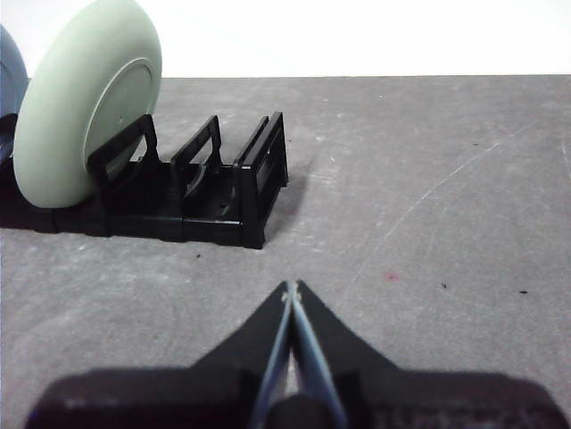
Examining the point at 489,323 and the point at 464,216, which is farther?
the point at 464,216

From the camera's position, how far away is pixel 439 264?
12.28 inches

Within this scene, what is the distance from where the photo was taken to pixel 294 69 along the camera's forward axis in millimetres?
763

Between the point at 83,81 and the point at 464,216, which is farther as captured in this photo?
the point at 464,216

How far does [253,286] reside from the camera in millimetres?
307

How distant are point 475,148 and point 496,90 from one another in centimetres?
21.7

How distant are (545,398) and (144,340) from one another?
26.1 centimetres

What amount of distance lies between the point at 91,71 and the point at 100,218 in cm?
13.2

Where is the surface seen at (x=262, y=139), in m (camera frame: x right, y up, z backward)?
(-0.026, 0.063, -0.344)

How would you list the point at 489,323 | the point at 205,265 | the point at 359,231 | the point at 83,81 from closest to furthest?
the point at 489,323
the point at 83,81
the point at 205,265
the point at 359,231

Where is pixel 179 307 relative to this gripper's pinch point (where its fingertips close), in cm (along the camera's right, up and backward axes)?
(-8.2, -4.2, -16.1)

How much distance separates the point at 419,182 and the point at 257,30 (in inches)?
19.05

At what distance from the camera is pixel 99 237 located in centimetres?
37.3

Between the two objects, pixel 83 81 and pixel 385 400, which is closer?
pixel 385 400

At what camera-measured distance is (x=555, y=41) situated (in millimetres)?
648

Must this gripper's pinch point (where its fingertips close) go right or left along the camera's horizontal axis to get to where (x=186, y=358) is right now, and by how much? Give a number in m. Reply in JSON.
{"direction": "left", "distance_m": 0.067}

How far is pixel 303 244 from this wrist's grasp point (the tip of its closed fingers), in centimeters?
21.3

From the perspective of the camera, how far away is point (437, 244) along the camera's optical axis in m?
0.333

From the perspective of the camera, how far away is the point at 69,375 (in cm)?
25.1

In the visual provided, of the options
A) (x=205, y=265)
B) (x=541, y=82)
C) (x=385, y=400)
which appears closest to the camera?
(x=385, y=400)

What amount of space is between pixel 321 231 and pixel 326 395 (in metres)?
0.281

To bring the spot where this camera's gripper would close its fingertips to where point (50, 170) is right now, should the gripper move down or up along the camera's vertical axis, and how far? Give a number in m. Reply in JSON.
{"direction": "up", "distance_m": 0.059}

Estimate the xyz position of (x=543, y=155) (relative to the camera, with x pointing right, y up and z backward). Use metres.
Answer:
(0.274, 0.063, -0.442)

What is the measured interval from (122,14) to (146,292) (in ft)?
0.698

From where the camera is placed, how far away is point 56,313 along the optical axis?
11.64 inches

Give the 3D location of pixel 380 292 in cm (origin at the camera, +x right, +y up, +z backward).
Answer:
(6.4, -5.8, -29.2)

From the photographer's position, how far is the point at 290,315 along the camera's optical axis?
11.1cm
